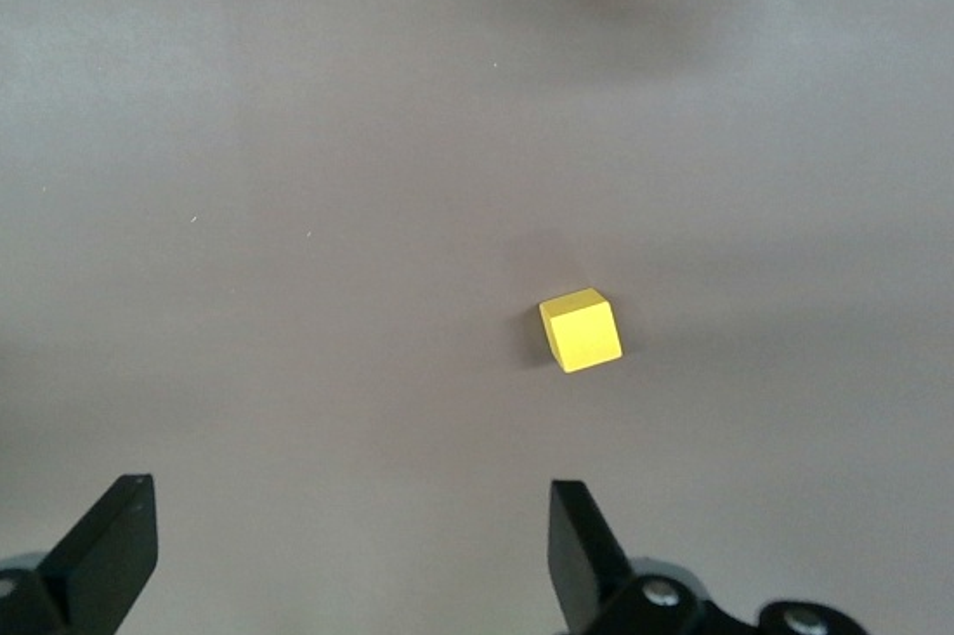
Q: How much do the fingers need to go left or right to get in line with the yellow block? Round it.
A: 16 centimeters to the right.
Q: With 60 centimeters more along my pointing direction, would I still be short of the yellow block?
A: No.
